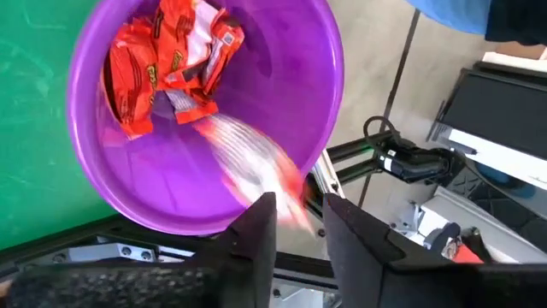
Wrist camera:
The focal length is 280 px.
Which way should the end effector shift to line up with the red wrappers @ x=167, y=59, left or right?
The answer is left.
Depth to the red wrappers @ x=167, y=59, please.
Close to 19.6 cm.
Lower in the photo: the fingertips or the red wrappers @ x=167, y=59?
The fingertips are lower in the photo.
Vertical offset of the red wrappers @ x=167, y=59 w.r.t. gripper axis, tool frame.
Estimate: 5.3 cm up.
